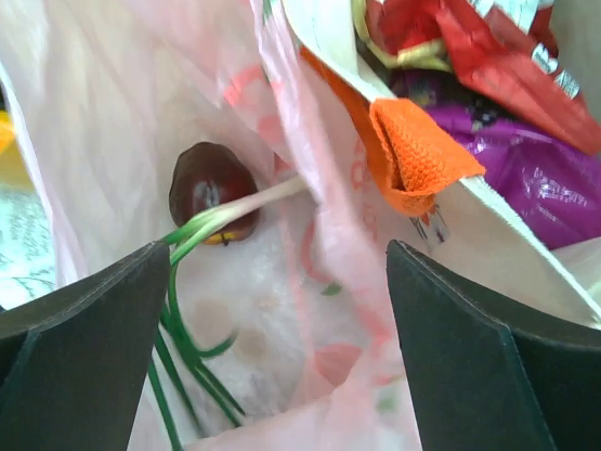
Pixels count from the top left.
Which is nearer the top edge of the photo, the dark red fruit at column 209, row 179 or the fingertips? The dark red fruit at column 209, row 179 is nearer the top of the photo than the fingertips.
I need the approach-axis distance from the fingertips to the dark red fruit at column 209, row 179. Roughly 14.2 centimeters ahead of the tips.
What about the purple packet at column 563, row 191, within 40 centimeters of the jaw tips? Yep.
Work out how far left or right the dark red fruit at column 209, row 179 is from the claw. Just about 5.5 centimeters to the left.
